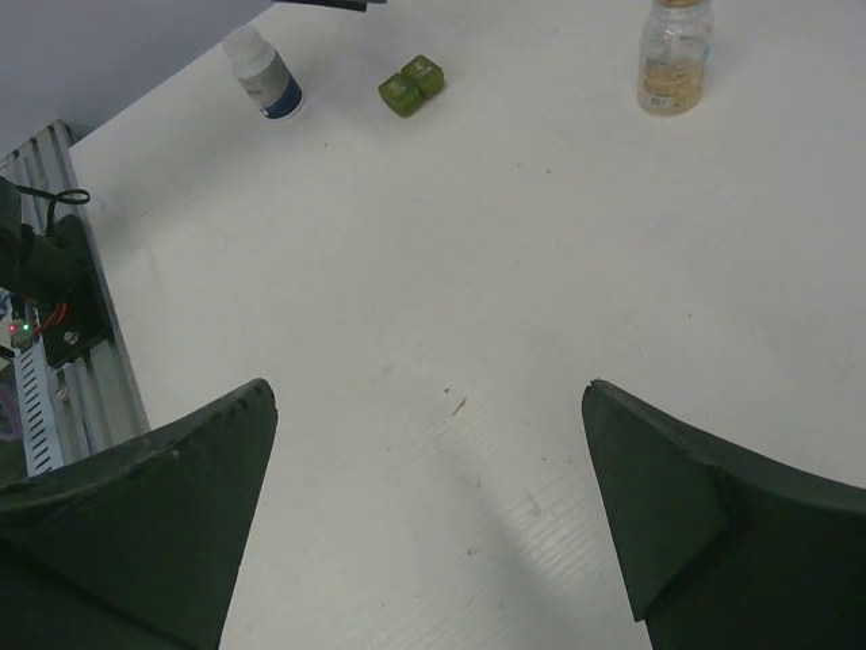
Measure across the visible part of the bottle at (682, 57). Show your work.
Physical size ≈ 5.0 cm
Edges: (640, 52), (706, 60)
Size in the image = √((706 − 640)² + (60 − 52)²) = 66 px
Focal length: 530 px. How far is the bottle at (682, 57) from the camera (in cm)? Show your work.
Depth = focal length × physical size ÷ size in the image = 530 × 5.0 ÷ 66 = 40.2 cm
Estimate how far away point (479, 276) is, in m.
0.427
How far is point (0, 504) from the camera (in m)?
0.064
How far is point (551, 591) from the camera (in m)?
0.319
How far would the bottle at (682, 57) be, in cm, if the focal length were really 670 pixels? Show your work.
Depth = focal length × physical size ÷ size in the image = 670 × 5.0 ÷ 66 = 50.8 cm
